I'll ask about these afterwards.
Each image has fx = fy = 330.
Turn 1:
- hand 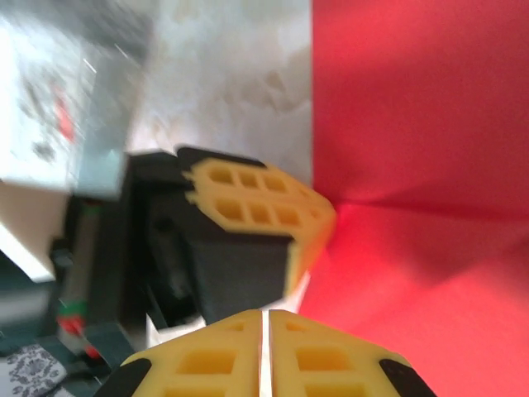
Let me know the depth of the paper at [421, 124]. 11.4 cm
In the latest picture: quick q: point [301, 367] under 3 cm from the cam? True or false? false
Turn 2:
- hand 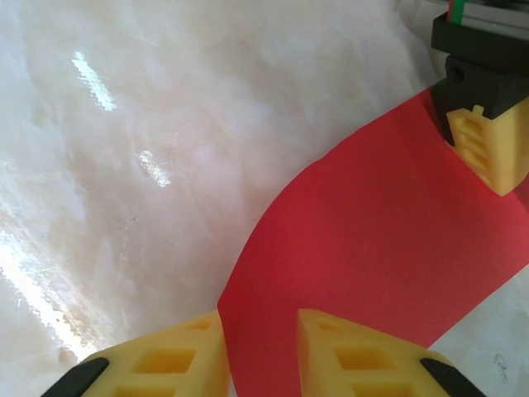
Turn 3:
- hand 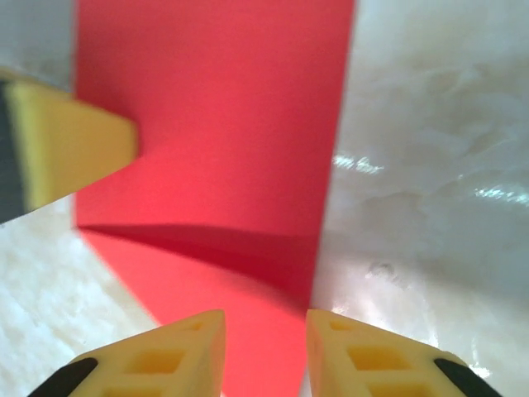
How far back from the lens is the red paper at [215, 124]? 13.1 cm
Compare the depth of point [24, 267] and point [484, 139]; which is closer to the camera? point [484, 139]
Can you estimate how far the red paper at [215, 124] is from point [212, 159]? 1.4 cm
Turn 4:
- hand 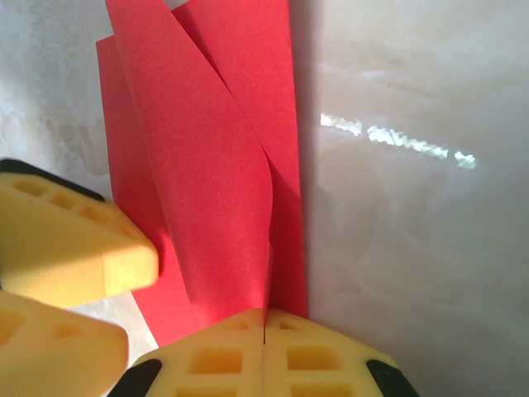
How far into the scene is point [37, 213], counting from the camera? 10.5 cm
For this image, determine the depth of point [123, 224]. 12.2 cm
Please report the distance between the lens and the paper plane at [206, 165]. 9.0 cm
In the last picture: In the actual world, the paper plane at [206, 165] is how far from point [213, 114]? 1.4 cm
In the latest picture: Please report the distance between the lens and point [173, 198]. 10.0 cm
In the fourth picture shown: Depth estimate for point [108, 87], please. 11.9 cm
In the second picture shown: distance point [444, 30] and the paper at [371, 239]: 7.7 cm
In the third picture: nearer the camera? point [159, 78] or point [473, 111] point [473, 111]
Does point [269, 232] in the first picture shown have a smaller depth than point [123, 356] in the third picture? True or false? false
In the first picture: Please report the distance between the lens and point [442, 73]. 10.7 cm
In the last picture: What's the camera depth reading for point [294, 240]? 8.1 cm
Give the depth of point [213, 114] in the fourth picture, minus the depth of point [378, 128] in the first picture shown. -4.1 cm
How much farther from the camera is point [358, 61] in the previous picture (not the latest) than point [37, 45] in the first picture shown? 6.8 cm
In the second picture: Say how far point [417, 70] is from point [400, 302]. 10.2 cm
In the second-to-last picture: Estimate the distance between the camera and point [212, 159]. 13.2 cm
